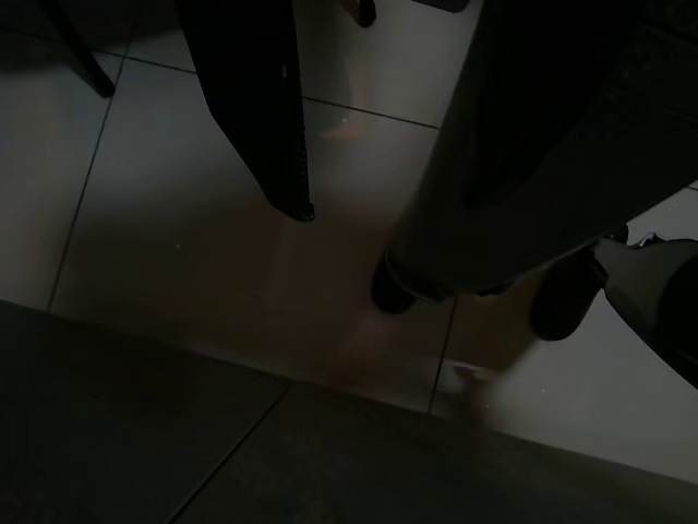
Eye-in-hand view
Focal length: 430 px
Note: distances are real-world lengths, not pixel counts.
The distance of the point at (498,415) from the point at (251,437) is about 36.8 cm.
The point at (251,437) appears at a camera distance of 31.7 cm.
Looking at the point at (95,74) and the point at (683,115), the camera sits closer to the point at (683,115).
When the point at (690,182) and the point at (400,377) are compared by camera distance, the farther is the point at (400,377).
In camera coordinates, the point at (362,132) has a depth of 60.6 cm.
